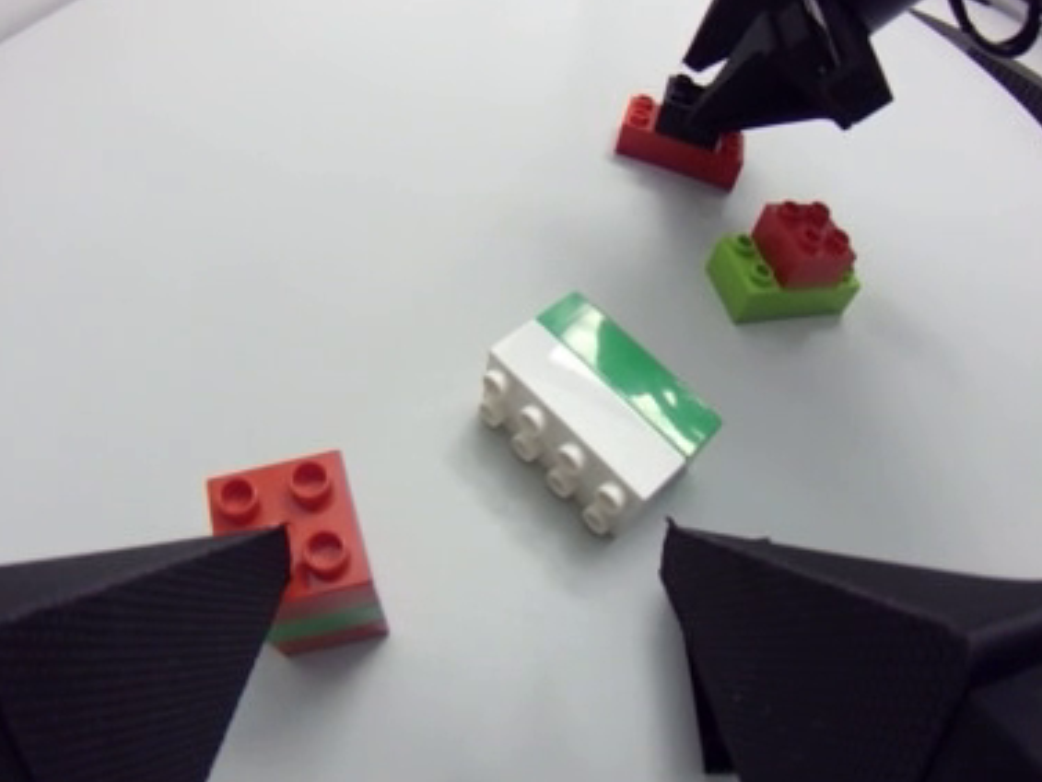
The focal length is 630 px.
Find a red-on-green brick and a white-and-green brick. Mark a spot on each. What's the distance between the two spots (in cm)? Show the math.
Red-on-green brick: pixel (302, 545), depth ≈ 11.9 cm
White-and-green brick: pixel (601, 415), depth ≈ 17.4 cm
Offset across the image ≈ 7.4 cm
Depth offset = 17.4 - 11.9 = 5.5 cm
Total distance = √(offset across the image² + depth offset²) = √(7.4² + 5.5²) = 9.2 cm
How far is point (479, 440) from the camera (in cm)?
20.3
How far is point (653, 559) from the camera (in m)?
0.183
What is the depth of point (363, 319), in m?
0.228
